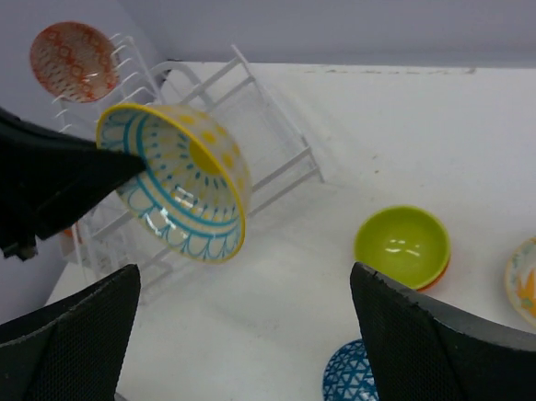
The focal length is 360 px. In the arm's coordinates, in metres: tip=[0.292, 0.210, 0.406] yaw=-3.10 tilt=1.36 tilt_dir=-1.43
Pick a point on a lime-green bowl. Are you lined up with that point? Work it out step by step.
Lime-green bowl: at (402, 242)
Spot straight below the gripper: (379, 356)
Offset right in the picture ≈ 0.054 m
Offset up in the picture ≈ 0.137 m
Picture right, in the arm's axes = (cos(yaw), sin(yaw)) = (cos(-3.10), sin(-3.10)) = (-0.999, -0.042)
Picture up, in the arm's axes = (-sin(yaw), cos(yaw)) = (0.042, -0.999)
Move = offset right · picture right + offset up · picture up = 0.054 · (-0.999, -0.042) + 0.137 · (0.042, -0.999) = (-0.048, -0.139) m
New position = tip + move = (0.292, 0.210) + (-0.048, -0.139) = (0.244, 0.071) m
Length of the move = √((-0.048)² + (-0.139)²) = 0.147 m
Lined up (within 0.02 m)? 0.147 ≥ 0.02, so no
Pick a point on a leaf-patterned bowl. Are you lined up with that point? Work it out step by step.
Leaf-patterned bowl: at (189, 199)
Spot straight below the gripper: (379, 356)
Offset right in the picture ≈ -0.085 m
Offset up in the picture ≈ 0.090 m
Picture right, in the arm's axes = (cos(yaw), sin(yaw)) = (cos(-3.10), sin(-3.10)) = (-0.999, -0.042)
Picture up, in the arm's axes = (-sin(yaw), cos(yaw)) = (0.042, -0.999)
Move = offset right · picture right + offset up · picture up = -0.085 · (-0.999, -0.042) + 0.090 · (0.042, -0.999) = (0.089, -0.086) m
New position = tip + move = (0.292, 0.210) + (0.089, -0.086) = (0.381, 0.124) m
Length of the move = √(0.089² + (-0.086)²) = 0.124 m
Lined up (within 0.02 m)? 0.124 ≥ 0.02, so no
